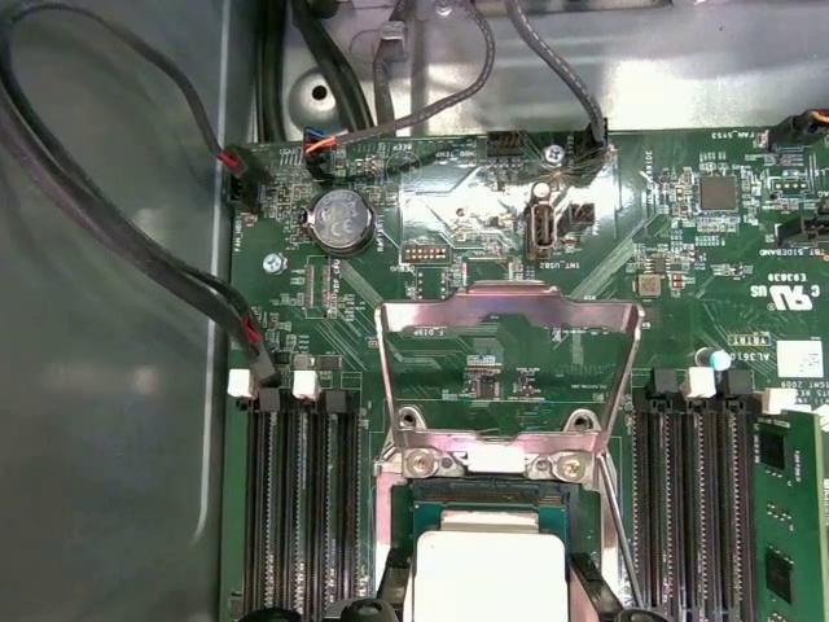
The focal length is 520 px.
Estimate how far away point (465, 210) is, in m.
0.173
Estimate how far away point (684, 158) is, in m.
0.167
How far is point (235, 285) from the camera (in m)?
0.178
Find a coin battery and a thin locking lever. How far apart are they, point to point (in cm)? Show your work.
Coin battery: pixel (343, 220), depth: about 17.0 cm
Thin locking lever: pixel (618, 520), depth: about 15.7 cm
Difference across the image: about 12.7 cm
Depth difference = 17.0 - 15.7 = 1.3 cm
Distance = sqrt(difference across the image^2 + depth difference^2) = sqrt(12.7^2 + 1.3^2) = 12.8 cm
